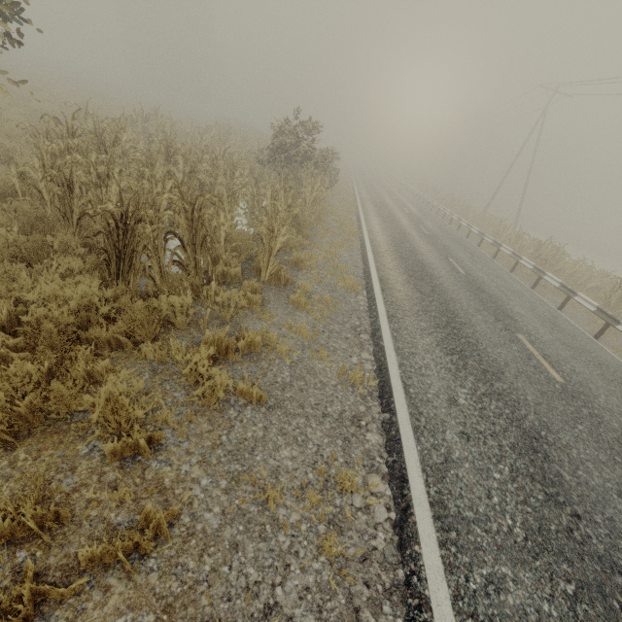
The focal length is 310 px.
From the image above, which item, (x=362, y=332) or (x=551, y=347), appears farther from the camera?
(x=551, y=347)

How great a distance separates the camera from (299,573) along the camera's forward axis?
8.25 ft

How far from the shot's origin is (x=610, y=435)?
502 centimetres

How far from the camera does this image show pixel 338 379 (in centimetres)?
470

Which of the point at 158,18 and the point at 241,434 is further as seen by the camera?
the point at 158,18

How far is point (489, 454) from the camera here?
156 inches

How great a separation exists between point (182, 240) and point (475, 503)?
18.5 ft

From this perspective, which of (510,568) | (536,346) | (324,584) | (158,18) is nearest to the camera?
(324,584)

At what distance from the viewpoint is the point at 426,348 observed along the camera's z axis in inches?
232

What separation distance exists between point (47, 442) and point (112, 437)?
0.52 metres

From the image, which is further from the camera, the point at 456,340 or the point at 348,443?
the point at 456,340

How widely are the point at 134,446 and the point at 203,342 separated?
1560 millimetres

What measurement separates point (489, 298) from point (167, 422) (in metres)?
9.52

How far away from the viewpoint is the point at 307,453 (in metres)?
3.47

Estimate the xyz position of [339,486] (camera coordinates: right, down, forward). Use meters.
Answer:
(0.30, 1.83, 3.25)

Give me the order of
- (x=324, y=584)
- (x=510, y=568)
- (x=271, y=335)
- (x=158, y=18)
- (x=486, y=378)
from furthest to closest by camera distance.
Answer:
(x=158, y=18) → (x=486, y=378) → (x=271, y=335) → (x=510, y=568) → (x=324, y=584)

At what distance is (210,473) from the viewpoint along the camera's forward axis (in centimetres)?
298

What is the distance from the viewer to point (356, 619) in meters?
2.37

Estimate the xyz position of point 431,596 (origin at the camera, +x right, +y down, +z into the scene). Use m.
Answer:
(0.98, 2.31, 2.52)

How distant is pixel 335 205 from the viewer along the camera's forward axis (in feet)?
53.1

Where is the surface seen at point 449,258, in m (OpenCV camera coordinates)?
(5.72, -2.19, 12.84)
